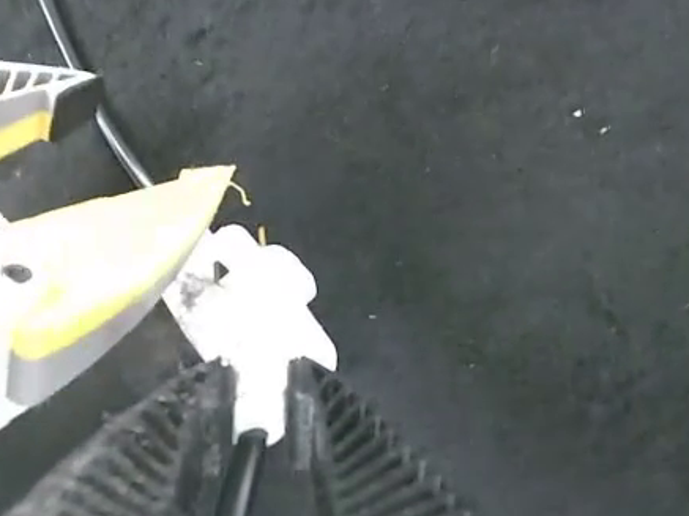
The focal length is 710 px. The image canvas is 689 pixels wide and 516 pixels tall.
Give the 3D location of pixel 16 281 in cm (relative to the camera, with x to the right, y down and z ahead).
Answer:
(-5.3, 0.4, 11.4)

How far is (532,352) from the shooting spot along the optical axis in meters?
0.212

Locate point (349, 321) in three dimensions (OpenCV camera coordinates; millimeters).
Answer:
(1, 18, 207)

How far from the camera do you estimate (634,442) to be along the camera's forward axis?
217 millimetres

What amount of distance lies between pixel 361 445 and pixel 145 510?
31 mm

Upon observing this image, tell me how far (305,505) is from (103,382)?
0.070 metres

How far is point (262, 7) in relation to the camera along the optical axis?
193mm

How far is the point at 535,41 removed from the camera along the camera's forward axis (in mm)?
200

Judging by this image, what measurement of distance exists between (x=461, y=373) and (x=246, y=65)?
0.348 ft

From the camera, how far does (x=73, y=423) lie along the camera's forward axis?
0.205 metres

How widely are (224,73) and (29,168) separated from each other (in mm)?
60

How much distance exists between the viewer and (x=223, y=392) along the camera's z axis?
0.396ft

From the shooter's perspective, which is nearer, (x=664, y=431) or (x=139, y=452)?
(x=139, y=452)

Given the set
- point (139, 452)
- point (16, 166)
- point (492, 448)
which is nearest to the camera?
point (139, 452)

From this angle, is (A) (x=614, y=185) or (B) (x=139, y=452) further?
(A) (x=614, y=185)

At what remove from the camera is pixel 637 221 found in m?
0.209

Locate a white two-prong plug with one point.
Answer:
[251,308]

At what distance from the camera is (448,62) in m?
0.198
